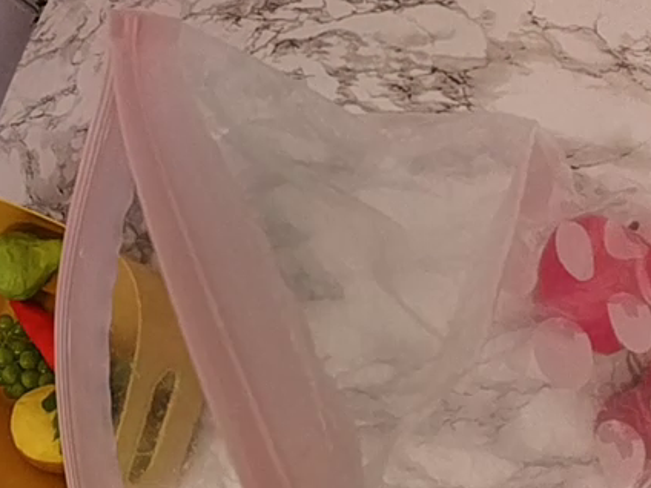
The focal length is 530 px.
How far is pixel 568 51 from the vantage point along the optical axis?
1.149ft

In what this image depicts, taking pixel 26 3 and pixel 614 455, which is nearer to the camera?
pixel 614 455

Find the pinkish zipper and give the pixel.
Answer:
(231, 316)

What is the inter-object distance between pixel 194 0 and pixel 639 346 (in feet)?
1.675

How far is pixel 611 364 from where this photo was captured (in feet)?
0.904

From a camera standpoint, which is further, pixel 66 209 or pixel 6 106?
pixel 6 106

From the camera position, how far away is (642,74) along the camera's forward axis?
325 millimetres

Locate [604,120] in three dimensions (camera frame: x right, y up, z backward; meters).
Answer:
(0.195, 0.087, -0.330)

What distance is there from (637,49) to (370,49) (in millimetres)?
212

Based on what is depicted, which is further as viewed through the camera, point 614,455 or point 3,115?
point 3,115

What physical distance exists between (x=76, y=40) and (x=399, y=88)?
0.431 meters

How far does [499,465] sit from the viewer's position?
302mm

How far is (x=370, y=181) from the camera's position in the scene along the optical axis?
1.257 ft

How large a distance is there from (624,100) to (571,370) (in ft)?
0.636

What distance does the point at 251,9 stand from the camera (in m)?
0.474

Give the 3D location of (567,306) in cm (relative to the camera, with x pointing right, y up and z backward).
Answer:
(13.8, -3.4, -27.9)

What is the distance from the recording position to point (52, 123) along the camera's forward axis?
0.551 metres

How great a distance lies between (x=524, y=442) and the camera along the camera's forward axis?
0.299m
